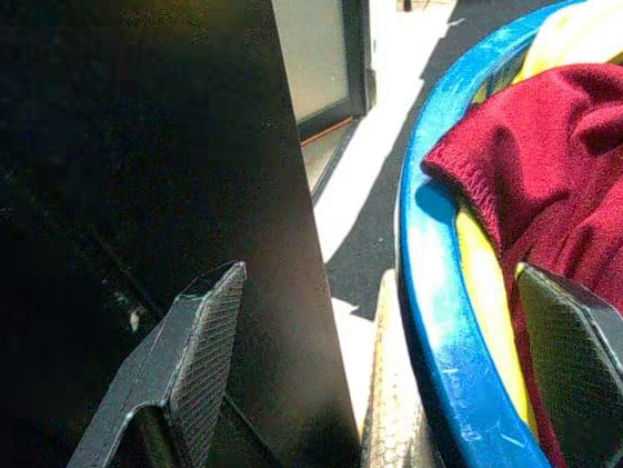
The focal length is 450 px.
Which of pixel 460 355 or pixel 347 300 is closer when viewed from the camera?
pixel 460 355

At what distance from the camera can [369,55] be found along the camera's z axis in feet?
2.998

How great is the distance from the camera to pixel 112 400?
7.1cm

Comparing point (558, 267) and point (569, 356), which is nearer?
point (569, 356)

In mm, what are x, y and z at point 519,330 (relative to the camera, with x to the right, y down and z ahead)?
(56, 26, 124)

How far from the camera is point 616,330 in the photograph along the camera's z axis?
7.8 cm

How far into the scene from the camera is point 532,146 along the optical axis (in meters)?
0.139

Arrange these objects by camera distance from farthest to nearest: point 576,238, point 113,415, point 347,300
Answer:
1. point 347,300
2. point 576,238
3. point 113,415

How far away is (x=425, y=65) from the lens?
3.468 ft

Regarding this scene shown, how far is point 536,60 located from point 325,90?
753 mm

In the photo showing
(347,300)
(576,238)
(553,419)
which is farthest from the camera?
(347,300)

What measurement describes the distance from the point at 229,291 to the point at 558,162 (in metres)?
0.106

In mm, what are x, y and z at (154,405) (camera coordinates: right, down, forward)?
(-23, 25, 68)

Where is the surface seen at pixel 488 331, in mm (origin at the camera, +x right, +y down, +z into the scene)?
(44, 24, 112)

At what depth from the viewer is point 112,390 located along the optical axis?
0.073 metres

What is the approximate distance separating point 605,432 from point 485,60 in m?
0.168

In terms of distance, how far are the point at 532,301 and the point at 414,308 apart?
0.092 feet

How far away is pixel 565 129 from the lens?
0.142m

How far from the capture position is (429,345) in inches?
4.25

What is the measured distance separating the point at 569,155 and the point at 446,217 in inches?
1.94

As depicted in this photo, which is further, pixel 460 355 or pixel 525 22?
pixel 525 22

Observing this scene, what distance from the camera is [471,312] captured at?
0.112 metres

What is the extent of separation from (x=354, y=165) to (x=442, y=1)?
2.233ft
